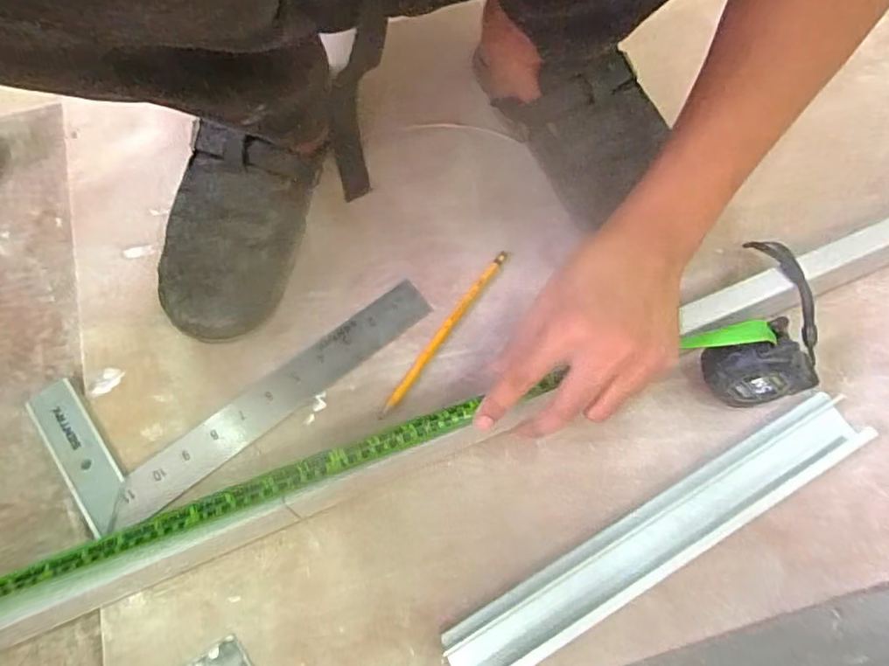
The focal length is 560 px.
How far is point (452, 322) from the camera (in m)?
0.46
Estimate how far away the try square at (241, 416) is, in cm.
45.2
